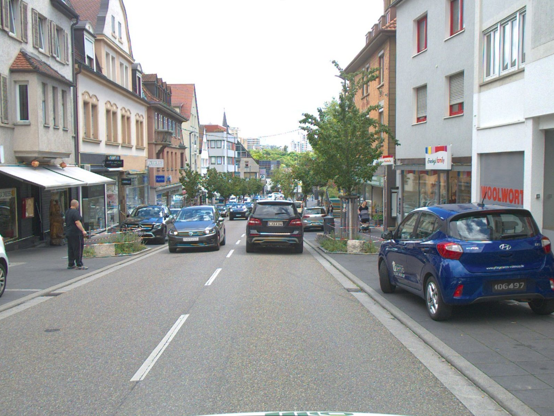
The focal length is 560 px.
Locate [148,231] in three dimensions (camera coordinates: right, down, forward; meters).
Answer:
(-5.35, 0.92, 23.28)

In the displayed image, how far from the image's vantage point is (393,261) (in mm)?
9613

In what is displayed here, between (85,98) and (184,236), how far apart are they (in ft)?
40.4

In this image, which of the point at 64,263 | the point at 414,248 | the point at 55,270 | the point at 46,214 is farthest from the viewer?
the point at 46,214

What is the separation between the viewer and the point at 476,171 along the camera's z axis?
1800cm

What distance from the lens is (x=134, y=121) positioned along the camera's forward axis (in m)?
38.6

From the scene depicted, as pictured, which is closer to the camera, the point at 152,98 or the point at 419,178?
the point at 419,178

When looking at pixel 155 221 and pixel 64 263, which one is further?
pixel 155 221

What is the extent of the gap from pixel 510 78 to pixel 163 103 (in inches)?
1501

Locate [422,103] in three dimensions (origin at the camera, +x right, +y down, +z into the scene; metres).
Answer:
(6.30, -4.29, 24.17)

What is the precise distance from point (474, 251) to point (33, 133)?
1719 cm

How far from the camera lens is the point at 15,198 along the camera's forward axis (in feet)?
66.5

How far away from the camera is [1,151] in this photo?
61.8 feet

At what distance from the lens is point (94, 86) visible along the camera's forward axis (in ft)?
96.8

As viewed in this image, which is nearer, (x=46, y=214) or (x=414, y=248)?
(x=414, y=248)

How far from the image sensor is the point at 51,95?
20939mm

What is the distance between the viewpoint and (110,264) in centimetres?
1535

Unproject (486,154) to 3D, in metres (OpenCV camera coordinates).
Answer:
(6.55, -1.61, 17.43)

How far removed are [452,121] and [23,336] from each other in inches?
694

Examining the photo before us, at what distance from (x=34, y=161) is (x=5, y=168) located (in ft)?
7.87

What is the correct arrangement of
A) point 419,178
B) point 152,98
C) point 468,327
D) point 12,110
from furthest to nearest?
point 152,98
point 419,178
point 12,110
point 468,327

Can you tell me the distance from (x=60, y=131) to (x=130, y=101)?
53.4ft

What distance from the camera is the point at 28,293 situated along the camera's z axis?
1022cm
